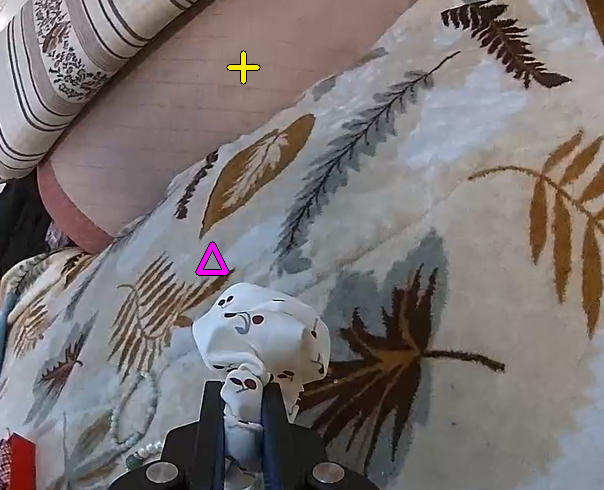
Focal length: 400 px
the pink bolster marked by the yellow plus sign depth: 49 centimetres
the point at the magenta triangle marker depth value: 34 centimetres
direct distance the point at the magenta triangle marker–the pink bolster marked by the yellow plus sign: 29 centimetres
